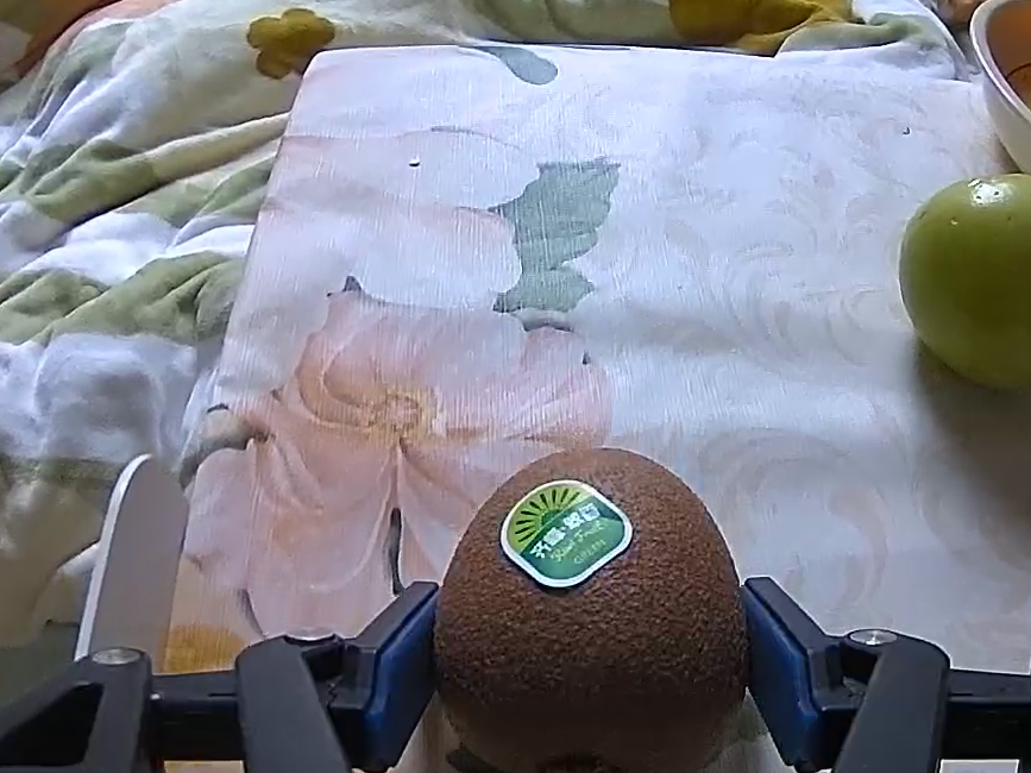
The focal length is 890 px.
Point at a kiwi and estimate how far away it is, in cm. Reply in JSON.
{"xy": [615, 678], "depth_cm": 11.6}
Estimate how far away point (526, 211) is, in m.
0.245
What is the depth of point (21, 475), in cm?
38.8
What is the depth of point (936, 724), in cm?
8.1
